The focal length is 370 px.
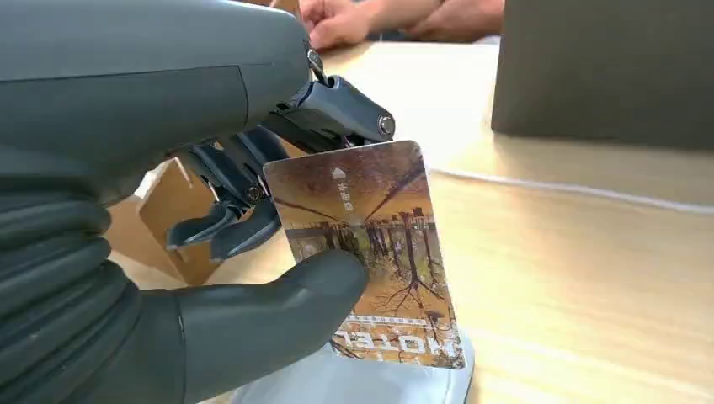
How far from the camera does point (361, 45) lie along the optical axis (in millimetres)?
505

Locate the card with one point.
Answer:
(371, 252)
